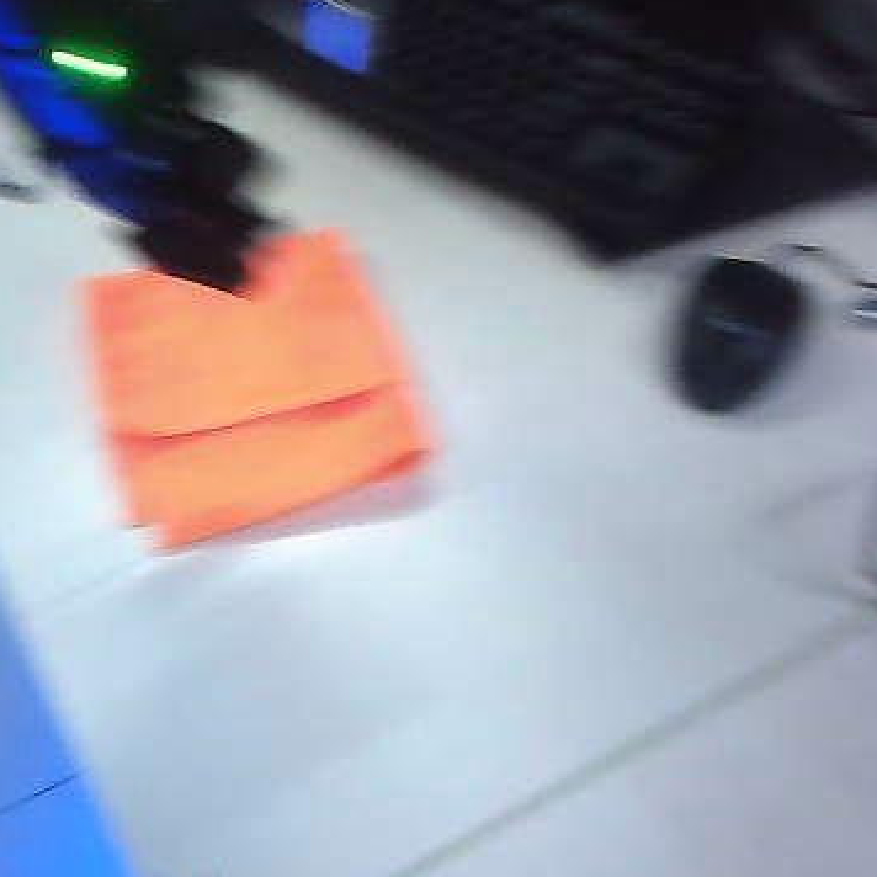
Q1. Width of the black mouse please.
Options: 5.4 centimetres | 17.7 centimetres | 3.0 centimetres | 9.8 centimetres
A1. 5.4 centimetres

